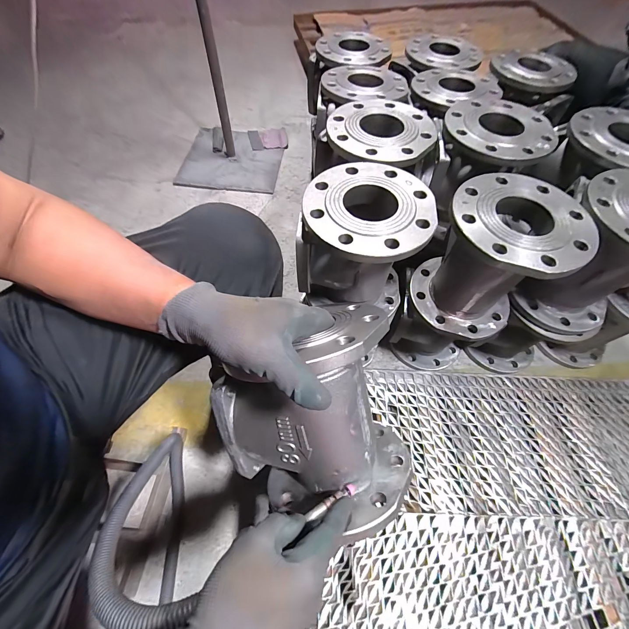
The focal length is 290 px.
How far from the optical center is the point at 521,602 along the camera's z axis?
0.40 metres

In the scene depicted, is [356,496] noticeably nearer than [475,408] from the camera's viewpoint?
Yes

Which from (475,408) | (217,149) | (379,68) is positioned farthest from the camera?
(217,149)

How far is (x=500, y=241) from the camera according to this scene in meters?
0.39

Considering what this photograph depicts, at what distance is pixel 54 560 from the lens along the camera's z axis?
30.4cm

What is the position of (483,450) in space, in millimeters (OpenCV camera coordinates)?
(287, 232, 495)

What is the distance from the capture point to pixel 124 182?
1.08m

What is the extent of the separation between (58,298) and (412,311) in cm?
59.0

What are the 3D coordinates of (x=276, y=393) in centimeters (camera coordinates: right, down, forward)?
(-4.3, 8.9, 33.1)

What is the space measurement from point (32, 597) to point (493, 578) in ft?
1.81

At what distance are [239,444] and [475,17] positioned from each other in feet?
6.29

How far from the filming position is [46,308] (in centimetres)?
32.9

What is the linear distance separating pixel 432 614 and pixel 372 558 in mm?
96

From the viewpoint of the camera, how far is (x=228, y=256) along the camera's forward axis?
0.33 meters

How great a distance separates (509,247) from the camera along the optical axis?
0.38 meters

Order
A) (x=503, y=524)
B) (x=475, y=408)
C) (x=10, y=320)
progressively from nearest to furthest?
(x=10, y=320), (x=503, y=524), (x=475, y=408)

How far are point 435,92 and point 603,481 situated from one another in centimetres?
79.5

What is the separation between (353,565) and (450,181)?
654 mm

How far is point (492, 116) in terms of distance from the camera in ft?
1.74

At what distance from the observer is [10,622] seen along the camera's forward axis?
10.43 inches

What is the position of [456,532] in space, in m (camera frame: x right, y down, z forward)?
(0.212, 0.326, 0.434)

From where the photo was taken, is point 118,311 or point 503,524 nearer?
point 118,311

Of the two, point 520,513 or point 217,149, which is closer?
point 520,513
